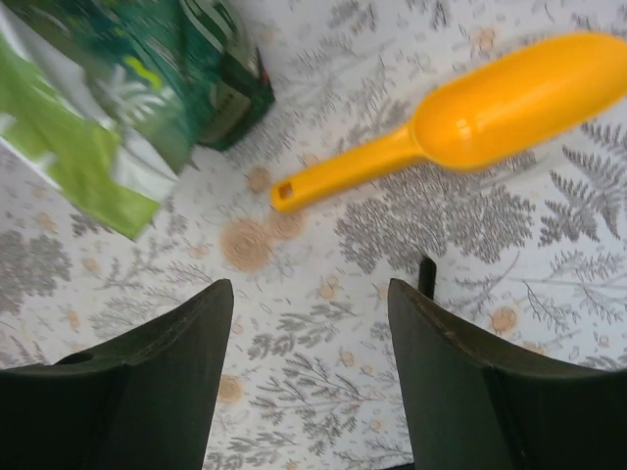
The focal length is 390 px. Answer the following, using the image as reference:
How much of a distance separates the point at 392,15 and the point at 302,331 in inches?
9.92

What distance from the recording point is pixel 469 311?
30.1cm

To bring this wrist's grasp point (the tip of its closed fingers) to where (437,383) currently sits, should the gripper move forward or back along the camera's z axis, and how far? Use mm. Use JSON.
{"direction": "back", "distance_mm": 58}

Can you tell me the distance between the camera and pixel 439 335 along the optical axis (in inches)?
3.59

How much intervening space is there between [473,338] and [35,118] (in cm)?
17.3

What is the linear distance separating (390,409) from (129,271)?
0.861 feet

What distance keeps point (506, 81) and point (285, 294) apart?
0.220 metres

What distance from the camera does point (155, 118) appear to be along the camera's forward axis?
0.607ft

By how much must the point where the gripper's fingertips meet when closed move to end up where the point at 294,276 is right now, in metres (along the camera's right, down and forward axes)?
(-0.015, 0.012, 0.171)

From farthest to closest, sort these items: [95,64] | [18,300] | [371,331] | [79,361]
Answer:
[18,300] → [371,331] → [95,64] → [79,361]

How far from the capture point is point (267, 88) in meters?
0.279

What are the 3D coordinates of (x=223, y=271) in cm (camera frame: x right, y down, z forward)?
(-7.7, 2.8, 33.1)

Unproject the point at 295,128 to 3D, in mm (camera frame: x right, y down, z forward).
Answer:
(-14, -84, 293)

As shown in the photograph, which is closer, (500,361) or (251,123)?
(500,361)

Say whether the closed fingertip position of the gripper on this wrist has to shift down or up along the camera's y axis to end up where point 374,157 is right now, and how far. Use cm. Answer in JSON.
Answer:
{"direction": "up", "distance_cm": 7.3}

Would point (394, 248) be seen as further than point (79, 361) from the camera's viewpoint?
Yes

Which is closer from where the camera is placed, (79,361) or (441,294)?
(79,361)

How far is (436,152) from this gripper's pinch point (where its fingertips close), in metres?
0.139

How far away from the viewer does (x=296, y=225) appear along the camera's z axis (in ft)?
1.019

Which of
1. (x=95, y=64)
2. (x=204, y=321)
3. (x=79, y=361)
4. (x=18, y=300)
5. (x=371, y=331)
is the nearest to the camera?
(x=79, y=361)

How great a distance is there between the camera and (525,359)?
0.249ft

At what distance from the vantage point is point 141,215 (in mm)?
170

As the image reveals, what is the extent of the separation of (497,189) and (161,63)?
9.16 inches

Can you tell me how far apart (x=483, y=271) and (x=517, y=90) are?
0.133 m

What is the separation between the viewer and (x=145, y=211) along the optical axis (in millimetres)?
170

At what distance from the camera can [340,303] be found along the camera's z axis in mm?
319

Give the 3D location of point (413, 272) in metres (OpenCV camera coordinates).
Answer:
(0.079, 0.026, 0.302)
